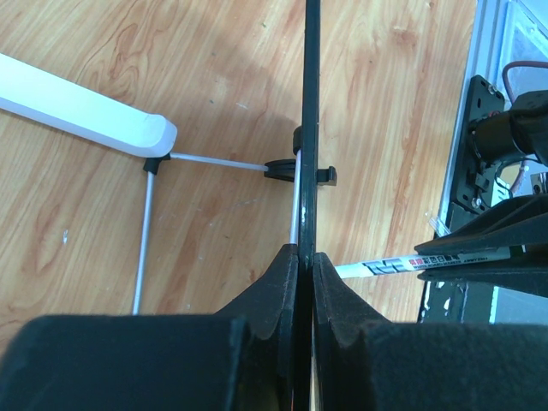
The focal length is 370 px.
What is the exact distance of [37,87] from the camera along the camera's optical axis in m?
0.26

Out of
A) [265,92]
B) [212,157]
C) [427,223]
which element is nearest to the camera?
[212,157]

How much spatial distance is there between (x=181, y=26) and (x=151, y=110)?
8.4cm

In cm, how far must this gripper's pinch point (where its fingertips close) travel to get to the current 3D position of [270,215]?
19.5

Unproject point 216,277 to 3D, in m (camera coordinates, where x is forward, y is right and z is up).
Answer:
(0.313, -0.048, -0.060)

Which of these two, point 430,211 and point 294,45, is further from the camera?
point 430,211

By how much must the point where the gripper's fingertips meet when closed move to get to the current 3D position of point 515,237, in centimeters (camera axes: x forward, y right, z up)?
(3.8, 11.7, 0.3)

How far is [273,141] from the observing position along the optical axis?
35.5cm

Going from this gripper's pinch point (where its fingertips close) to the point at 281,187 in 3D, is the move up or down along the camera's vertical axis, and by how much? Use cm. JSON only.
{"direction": "up", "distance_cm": 3.7}

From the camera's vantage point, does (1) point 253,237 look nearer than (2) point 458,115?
Yes

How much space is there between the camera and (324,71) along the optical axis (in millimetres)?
393

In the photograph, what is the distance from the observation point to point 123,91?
30.3 centimetres

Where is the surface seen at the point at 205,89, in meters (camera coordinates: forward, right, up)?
(0.332, -0.060, 0.102)

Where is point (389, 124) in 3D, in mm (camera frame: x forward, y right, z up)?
(425, 135, 95)

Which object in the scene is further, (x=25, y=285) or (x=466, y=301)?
(x=466, y=301)

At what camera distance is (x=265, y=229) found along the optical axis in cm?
33.9

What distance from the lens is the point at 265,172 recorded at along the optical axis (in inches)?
13.55

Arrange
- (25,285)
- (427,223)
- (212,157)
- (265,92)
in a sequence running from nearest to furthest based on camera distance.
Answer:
(25,285), (212,157), (265,92), (427,223)

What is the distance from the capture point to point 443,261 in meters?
0.22

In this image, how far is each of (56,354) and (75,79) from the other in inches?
12.09

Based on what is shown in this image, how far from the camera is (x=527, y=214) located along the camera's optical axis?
0.21 meters

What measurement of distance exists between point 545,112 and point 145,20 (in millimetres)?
403

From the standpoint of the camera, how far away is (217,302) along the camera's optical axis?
0.31 metres

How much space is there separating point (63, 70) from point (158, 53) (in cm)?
7.3

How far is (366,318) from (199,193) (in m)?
0.26

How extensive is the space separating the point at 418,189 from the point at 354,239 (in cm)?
11.7

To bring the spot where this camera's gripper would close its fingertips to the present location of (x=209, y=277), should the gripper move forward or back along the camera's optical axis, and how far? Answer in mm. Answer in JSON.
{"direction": "forward", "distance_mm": 162}
